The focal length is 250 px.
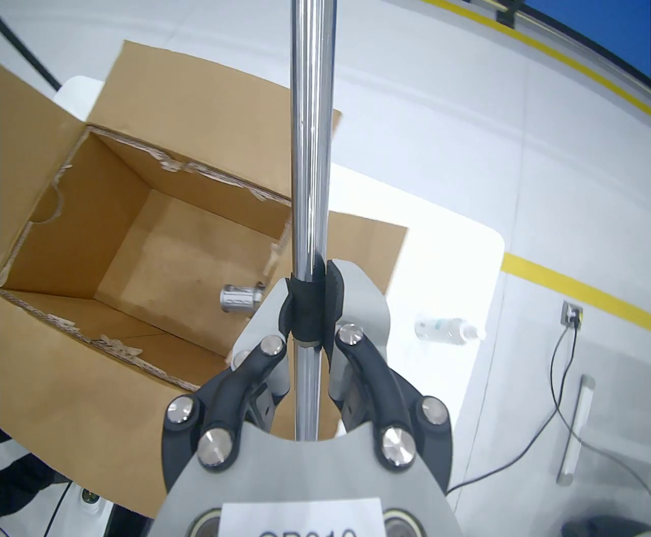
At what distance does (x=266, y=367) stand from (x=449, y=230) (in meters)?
0.481

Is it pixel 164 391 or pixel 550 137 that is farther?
pixel 550 137

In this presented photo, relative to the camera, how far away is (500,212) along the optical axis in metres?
1.173

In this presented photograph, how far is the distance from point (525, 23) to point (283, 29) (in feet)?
5.455

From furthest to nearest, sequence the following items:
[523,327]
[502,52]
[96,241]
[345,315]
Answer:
[502,52], [523,327], [96,241], [345,315]

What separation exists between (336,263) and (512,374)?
1.300m

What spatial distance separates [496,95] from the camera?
4.316 ft

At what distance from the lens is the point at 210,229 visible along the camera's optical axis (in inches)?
17.03

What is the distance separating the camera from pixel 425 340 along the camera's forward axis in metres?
0.424

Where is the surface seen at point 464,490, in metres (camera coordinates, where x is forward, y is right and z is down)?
(0.880, 0.560, 0.834)

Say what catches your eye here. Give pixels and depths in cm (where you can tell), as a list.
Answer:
- rod [311,127]: 9.2 cm
- cylinder [237,297]: 36.4 cm
- small clear bottle [448,328]
- box [70,239]: 32.0 cm
- cable [553,386]

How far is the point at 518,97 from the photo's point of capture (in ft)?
4.356

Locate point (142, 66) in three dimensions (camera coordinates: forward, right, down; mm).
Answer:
(287, -220, -258)

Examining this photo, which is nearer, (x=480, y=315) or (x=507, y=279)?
(x=480, y=315)

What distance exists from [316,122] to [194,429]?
10.8 cm

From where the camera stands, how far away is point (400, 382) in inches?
3.01

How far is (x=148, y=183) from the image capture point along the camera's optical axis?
41.0 centimetres

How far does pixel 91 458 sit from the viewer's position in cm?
22.2
